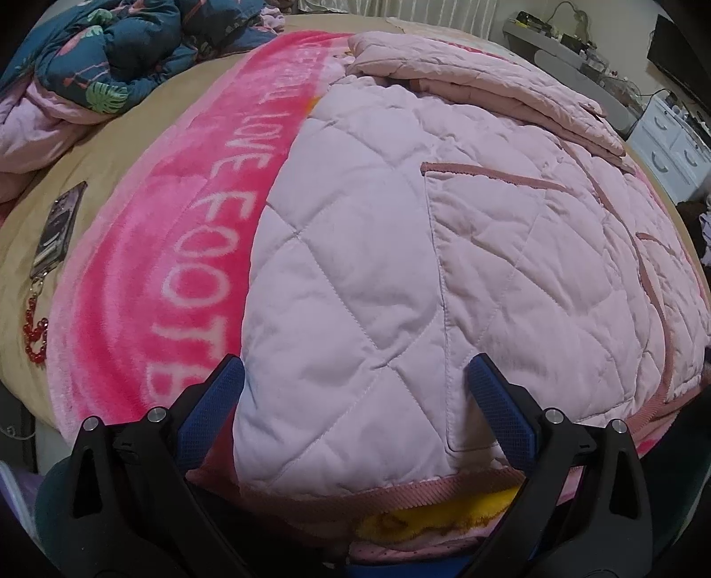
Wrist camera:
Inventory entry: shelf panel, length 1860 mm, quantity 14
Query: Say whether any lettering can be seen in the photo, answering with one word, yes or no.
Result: Yes
Query: Along the optical axis, what's the offset from point (360, 431) to the bright pink blanket @ (147, 284), in cm? Use a full sentence.
Result: The bright pink blanket @ (147, 284) sits deeper in the scene than point (360, 431), by 5.2 cm.
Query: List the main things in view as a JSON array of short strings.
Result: ["pale pink quilted item", "bright pink blanket", "teal patterned bundle", "phone", "red beaded strap", "white drawers", "gripper fingers"]
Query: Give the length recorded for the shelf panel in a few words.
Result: 1860 mm
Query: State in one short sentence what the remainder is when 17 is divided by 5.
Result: The remainder is 2.
Query: Which one is closer to the lens, point (526, 120) or point (498, 127), in this image? Use a full sentence.
Result: Comparing how far point (526, 120) and point (498, 127) are from the camera, the nearer is point (498, 127).
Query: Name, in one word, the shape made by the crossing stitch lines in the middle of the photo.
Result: Diamond
